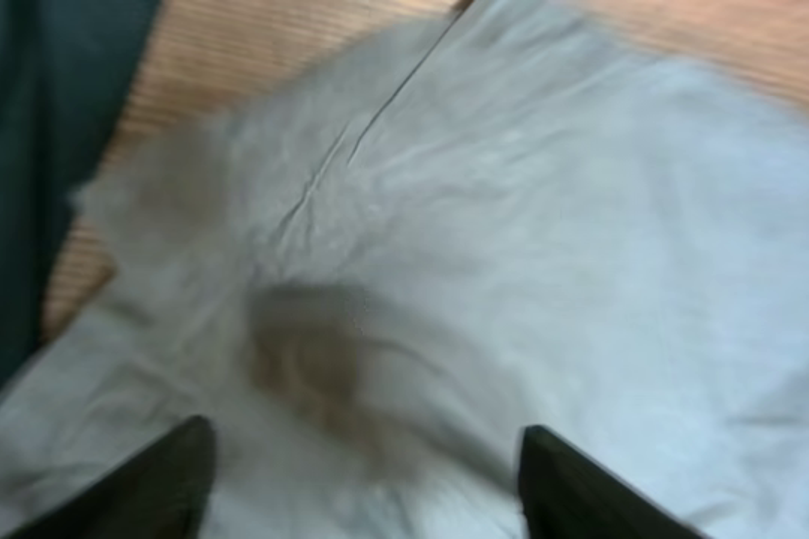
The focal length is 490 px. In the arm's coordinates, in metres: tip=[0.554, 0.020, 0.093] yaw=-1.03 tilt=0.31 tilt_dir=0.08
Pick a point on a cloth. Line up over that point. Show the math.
Cloth: pixel (496, 237)
Where the gripper would land: (332, 313)
Offset right in the image ≈ 0.065 m
Offset up in the image ≈ 0.029 m
Image right, in the arm's axes = (cos(yaw), sin(yaw)) = (cos(-1.03), sin(-1.03)) = (0.515, -0.857)
Image up, in the arm's axes = (-sin(yaw), cos(yaw)) = (0.857, 0.515)
Move = offset right × image right + offset up × image up = 0.065 × (0.515, -0.857) + 0.029 × (0.857, 0.515) = (0.058, -0.041) m
New position = tip + move = (0.554, 0.020) + (0.058, -0.041) = (0.612, -0.021) m
Length of the move = √(0.058² + (-0.041)²) = 0.071 m
Lined up before the move (within 0.02 m)? 0.071 ≥ 0.02, so no
